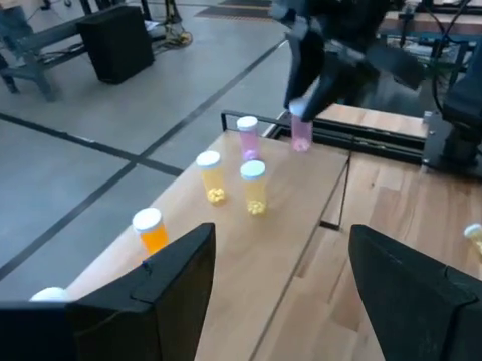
Along the line the hand is pointing, how far ahead of the fingertips does the yellow bottle near (149, 226) lie?
a: 110 mm
b: 167 mm
b
In order to align with the pink bottle near (300, 128), should the arm translate left or right?
a: left
b: right
b
How much do the fingers need to go left or right to get in line with the white cap near (209, 159)?
a: left 66 mm
b: right 66 mm
a
Should the end effector go left or right so it's aligned with the yellow bottle near (149, 226)?
a: left
b: right
a
How far away along the pointing direction is the white cap near (209, 159) from the gripper fingertips?
a: 53 mm
b: 253 mm
c: 150 mm
d: 89 mm
b
